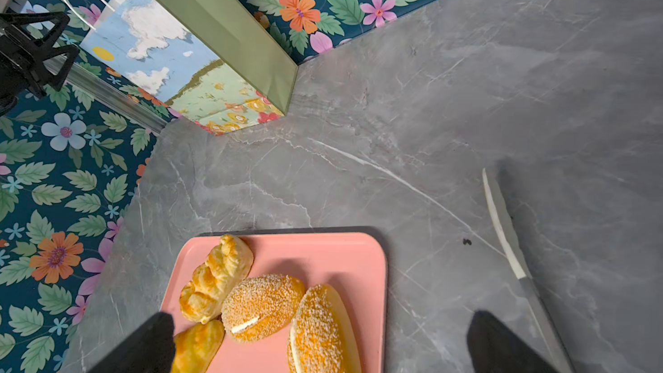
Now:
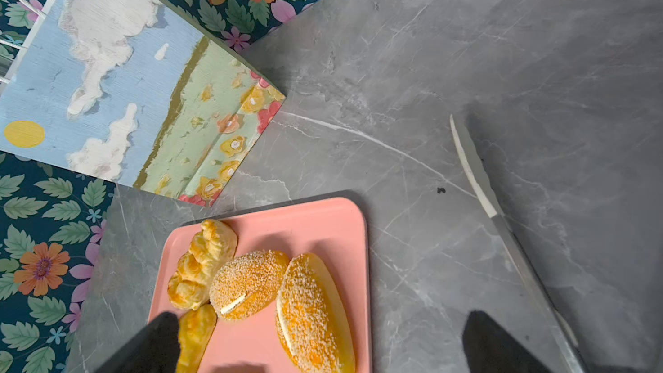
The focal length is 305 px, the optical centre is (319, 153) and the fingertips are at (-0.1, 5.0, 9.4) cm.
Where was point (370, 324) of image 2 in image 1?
[383, 369]
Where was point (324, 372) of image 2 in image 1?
out of view
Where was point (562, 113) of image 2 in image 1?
[597, 183]
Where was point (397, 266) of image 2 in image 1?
[415, 312]
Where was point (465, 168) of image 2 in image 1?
[495, 223]
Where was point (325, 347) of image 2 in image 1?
out of view
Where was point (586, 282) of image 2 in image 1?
[616, 362]
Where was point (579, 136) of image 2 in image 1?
[614, 209]
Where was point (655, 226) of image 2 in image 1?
out of view
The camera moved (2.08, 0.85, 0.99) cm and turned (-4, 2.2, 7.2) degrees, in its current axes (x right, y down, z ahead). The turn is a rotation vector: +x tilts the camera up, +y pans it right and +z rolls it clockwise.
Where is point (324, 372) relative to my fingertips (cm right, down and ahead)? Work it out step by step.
Match in image 1: out of view, so can't triangulate
Estimated depth: about 25.0 cm
Right of the camera: about 0.3 cm
Down from the camera: about 17.0 cm
Offset = (right, down, depth) - fingertips = (0.3, 17.0, 25.0) - (-0.1, 5.0, 9.4) = (0.4, 12.0, 15.6) cm
Would closing now pinch that exact spot? no
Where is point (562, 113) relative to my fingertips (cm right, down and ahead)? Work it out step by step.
Match in image 1: (597, 183)
Lens distortion: small, but non-square pixels can throw off triangulation
Estimated depth: about 24.4 cm
Right of the camera: about 19.4 cm
Down from the camera: about -3.0 cm
Offset = (right, down, depth) - fingertips = (19.4, -3.0, 24.4) - (-0.1, 5.0, 9.4) = (19.5, -8.0, 15.0) cm
Would closing now pinch that exact spot? no
